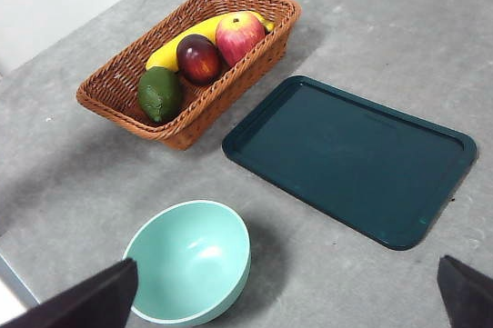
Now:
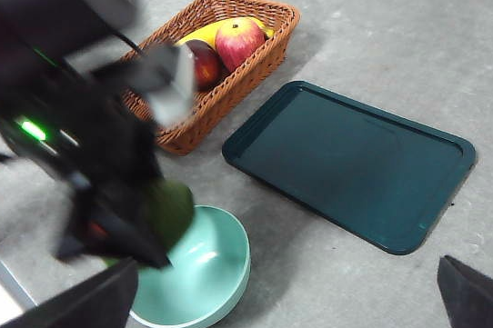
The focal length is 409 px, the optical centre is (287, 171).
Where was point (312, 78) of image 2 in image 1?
[312, 73]
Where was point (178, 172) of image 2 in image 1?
[178, 166]
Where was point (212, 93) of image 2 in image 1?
[211, 88]
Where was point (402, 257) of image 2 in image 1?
[402, 252]
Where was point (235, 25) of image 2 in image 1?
[235, 20]
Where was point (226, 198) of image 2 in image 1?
[226, 193]
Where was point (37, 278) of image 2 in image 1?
[38, 272]
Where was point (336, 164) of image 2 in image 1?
[336, 159]
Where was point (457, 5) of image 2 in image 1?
[458, 0]
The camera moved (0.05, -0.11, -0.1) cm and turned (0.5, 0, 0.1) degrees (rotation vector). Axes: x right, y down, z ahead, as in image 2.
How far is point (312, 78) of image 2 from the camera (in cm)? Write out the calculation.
In image 1: (312, 73)
Lens distortion: small
Without the rotation = (312, 73) rotated by (-0.5, 0, -0.1) degrees = (312, 77)
Shift in y = 77 − 78 = -1 px, too small to triangulate
Estimated depth ≈ 57.9 cm
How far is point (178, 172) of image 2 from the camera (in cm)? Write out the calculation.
In image 1: (178, 166)
Lens distortion: small
Without the rotation = (178, 166) rotated by (-0.5, 0, -0.1) degrees = (178, 170)
Shift in y = 170 − 172 = -2 px, too small to triangulate
Estimated depth ≈ 51.2 cm
